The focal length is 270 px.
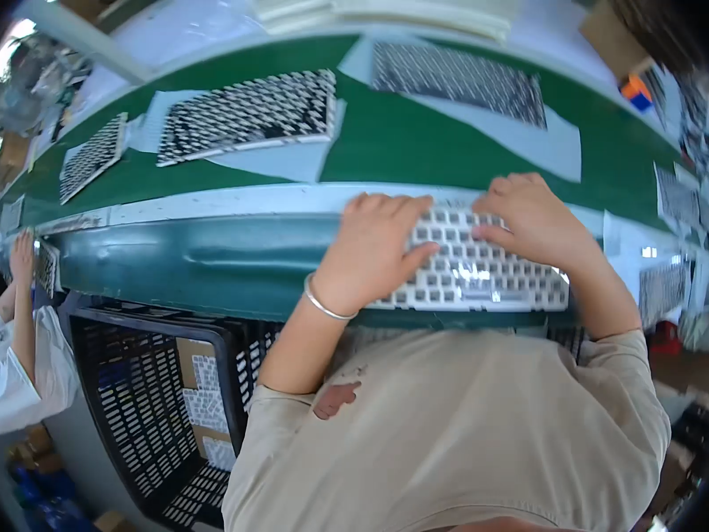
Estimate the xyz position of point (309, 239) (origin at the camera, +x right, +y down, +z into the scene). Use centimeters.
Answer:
(-5.7, -3.3, 34.4)

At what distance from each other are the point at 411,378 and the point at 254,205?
0.970 ft

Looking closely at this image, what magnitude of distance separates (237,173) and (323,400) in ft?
1.260

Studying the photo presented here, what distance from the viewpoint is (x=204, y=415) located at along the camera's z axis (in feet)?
2.164

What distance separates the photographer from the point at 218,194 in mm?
363

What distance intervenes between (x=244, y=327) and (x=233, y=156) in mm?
267

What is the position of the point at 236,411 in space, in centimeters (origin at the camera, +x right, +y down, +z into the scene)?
(-16.1, 20.2, 31.2)

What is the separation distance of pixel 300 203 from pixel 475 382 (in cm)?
29.4

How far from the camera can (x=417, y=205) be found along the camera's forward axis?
279mm

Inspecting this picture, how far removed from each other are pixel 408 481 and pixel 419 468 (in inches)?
0.49

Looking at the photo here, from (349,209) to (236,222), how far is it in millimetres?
175

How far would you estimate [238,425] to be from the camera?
12.13 inches

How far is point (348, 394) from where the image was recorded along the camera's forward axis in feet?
0.799

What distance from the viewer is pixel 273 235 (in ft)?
1.148

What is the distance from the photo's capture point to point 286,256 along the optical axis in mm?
349

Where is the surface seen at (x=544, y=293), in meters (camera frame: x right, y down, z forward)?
(0.269, 0.038, 0.312)

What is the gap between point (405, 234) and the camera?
0.855 ft

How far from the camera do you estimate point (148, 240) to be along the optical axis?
38.0cm
